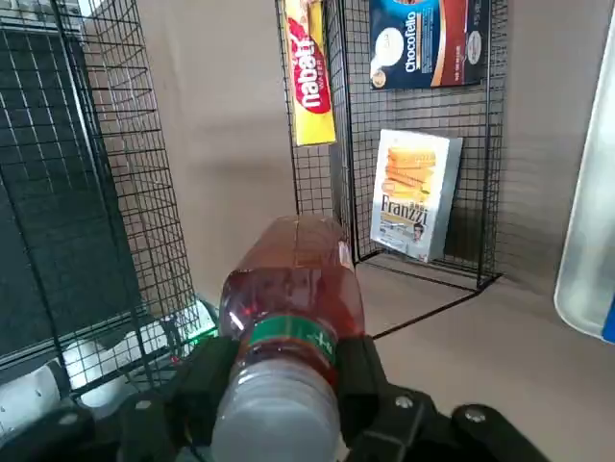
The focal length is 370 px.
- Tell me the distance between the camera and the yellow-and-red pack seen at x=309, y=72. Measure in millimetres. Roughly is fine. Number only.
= 323
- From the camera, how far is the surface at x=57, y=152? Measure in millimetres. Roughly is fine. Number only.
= 1505
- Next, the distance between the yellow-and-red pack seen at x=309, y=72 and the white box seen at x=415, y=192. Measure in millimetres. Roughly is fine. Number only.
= 214
